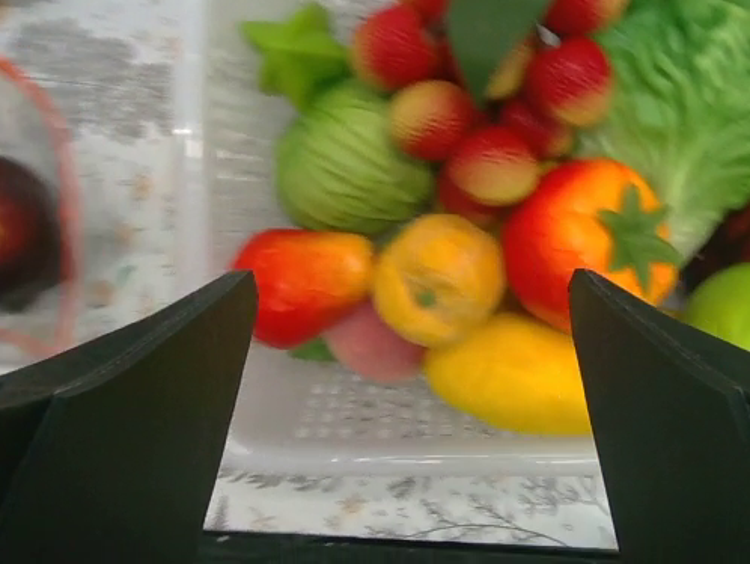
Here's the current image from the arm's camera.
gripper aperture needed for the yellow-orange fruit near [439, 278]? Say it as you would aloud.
sixty-one millimetres
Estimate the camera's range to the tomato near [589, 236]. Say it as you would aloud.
two hundred forty-two millimetres
